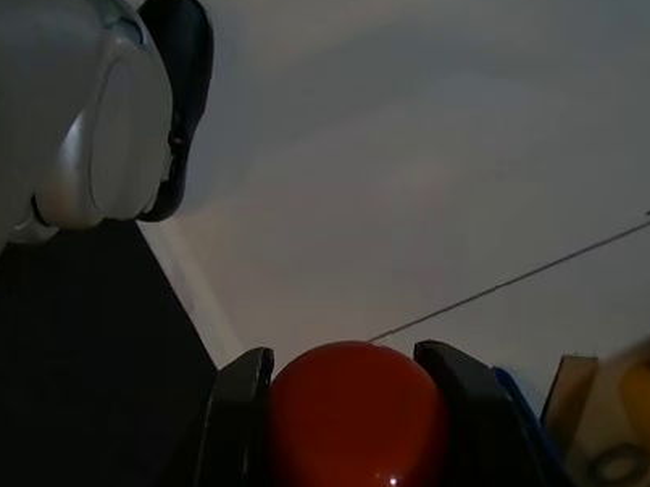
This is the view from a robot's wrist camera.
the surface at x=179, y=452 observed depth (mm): 74
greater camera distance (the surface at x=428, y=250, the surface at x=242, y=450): surface at x=428, y=250
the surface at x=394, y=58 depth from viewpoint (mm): 609
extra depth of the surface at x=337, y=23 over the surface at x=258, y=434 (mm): 513
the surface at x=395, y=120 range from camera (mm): 628
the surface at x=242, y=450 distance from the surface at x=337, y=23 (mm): 565
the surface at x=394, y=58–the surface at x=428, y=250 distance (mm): 194
